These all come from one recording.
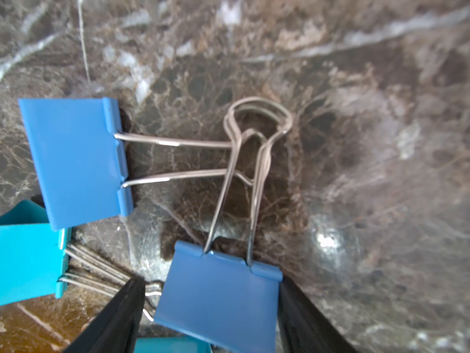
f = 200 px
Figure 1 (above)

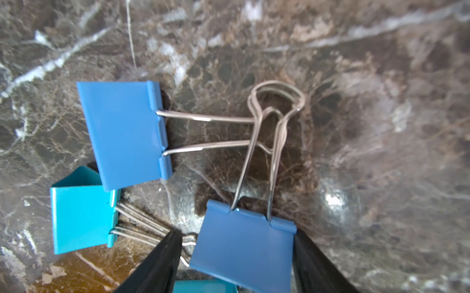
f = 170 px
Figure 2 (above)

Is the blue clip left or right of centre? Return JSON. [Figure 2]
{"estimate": "left"}
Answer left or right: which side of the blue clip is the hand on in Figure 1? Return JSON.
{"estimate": "right"}
